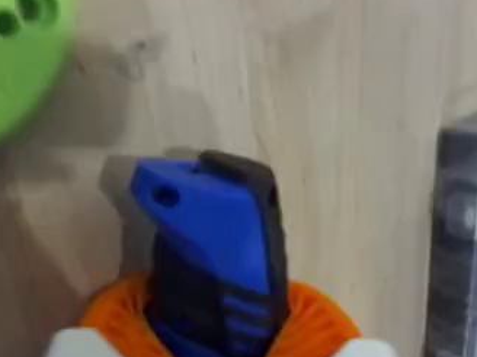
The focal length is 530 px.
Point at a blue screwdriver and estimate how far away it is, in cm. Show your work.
Position in the image: (207, 276)
Edge pixels: (145, 308), (286, 290)
Size in the image = sqrt((286 - 145)^2 + (308 - 290)^2) = 142 px
Physical size ≈ 4.7 cm
Depth = focal length * physical size / size in the image = 530 * 4.7 / 142 = 17.5 cm
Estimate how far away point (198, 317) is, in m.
0.168
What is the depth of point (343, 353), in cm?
14.6
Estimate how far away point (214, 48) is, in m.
0.180
